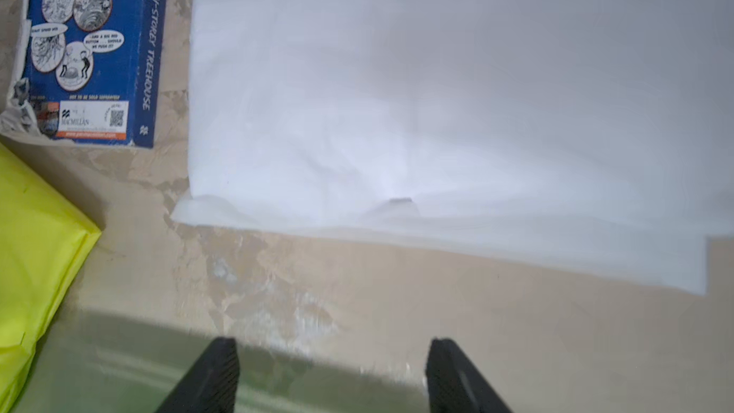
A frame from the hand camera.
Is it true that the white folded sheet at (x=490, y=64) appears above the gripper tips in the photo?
yes
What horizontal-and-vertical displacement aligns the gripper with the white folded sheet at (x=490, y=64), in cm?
right by 7.9 and up by 4.7
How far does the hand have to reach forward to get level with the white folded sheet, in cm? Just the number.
12.1
